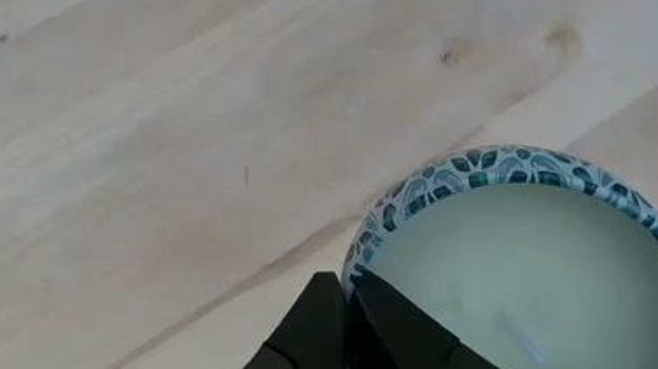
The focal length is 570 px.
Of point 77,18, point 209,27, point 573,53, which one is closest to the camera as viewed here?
point 77,18

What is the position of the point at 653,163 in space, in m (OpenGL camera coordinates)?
(0.246, 0.016, -0.451)

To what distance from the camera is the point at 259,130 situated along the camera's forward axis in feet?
1.134

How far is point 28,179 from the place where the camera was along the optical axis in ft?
0.993

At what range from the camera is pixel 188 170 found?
1.091ft

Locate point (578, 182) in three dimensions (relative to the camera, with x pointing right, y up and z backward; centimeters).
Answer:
(4.7, 0.0, -11.2)

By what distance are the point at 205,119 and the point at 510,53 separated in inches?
8.48

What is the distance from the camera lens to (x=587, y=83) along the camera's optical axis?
0.425 m

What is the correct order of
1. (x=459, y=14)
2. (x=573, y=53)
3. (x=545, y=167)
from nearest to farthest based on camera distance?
(x=545, y=167), (x=459, y=14), (x=573, y=53)

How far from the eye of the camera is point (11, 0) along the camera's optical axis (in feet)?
0.967

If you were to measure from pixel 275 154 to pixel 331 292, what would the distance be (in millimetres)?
261

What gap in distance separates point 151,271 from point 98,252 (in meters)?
0.032

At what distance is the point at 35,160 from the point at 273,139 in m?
0.138

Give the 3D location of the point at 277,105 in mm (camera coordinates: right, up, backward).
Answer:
(-32, 48, -349)

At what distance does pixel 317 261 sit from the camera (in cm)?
36.3

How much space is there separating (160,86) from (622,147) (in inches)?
13.31

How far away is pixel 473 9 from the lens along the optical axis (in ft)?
1.282

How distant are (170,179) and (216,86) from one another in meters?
0.062

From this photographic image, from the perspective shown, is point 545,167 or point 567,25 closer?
point 545,167

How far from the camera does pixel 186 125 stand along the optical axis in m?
0.330

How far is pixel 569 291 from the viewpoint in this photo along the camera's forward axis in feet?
0.407

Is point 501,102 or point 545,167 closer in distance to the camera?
point 545,167

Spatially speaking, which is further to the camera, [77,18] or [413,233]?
[77,18]
